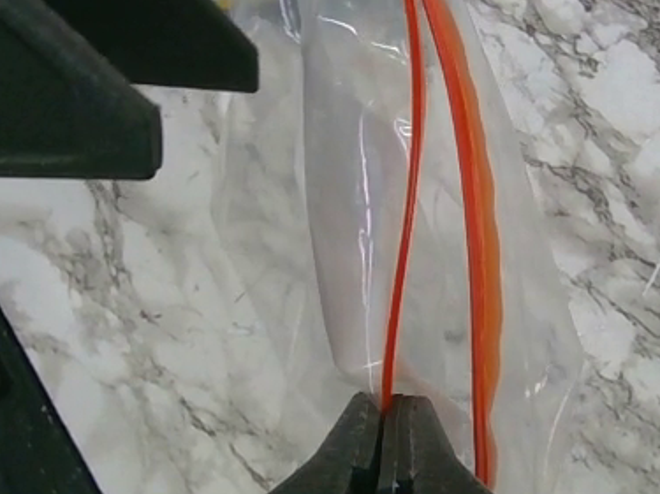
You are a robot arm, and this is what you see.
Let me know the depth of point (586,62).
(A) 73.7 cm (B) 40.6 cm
B
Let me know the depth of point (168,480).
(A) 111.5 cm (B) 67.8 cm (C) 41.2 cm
C
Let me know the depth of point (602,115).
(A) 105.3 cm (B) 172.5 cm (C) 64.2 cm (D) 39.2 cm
D
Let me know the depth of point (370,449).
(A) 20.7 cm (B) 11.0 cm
B
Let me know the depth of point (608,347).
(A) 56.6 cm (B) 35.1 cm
B
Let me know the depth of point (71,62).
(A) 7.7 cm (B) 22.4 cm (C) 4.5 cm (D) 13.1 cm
D
